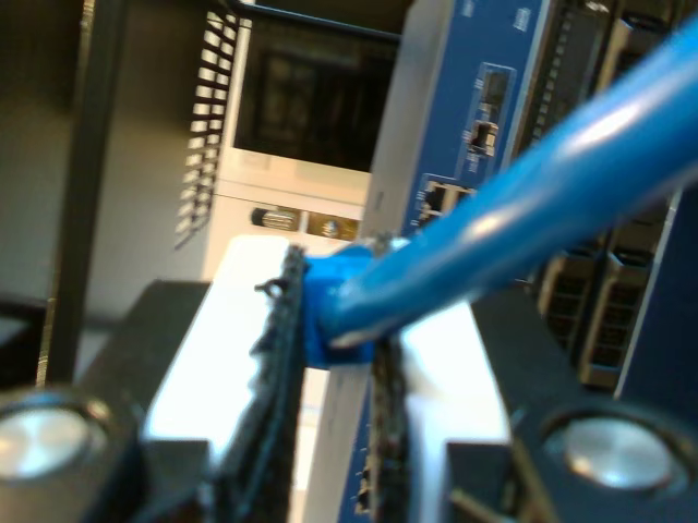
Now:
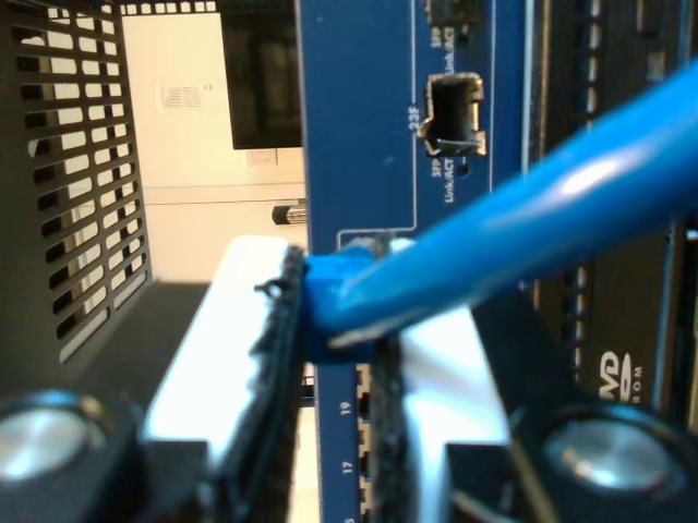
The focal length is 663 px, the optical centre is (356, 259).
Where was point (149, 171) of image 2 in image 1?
hidden
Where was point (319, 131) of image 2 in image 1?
[427, 131]
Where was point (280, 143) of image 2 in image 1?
[274, 150]
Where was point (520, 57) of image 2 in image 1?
[510, 120]
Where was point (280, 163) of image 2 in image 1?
[269, 168]
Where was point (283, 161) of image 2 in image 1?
[272, 167]
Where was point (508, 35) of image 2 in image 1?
[507, 111]
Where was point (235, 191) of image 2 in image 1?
[221, 184]
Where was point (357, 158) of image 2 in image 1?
[439, 145]
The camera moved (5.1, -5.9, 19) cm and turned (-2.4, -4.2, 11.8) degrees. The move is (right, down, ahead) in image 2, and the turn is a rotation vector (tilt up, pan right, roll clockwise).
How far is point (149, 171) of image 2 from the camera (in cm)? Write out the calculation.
In image 1: hidden, so can't triangulate
Estimated depth ≈ 236.7 cm
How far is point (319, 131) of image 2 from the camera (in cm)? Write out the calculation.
In image 1: (427, 131)
Lens distortion: small
With the camera's turn undone = (427, 131) rotated by (2.4, 4.2, -11.8) degrees = (446, 84)
Disparity in x = 446 - 319 = 127 px
Pixels from centre = 446 - 356 = 90 px
Depth = (focal length · move right - pixels from centre · move ahead) / disparity = (663 · 5.1 - 90 · 19) / 127 = (3381.3 - 1710) / 127 = 1671.3 / 127 = 13.2 cm
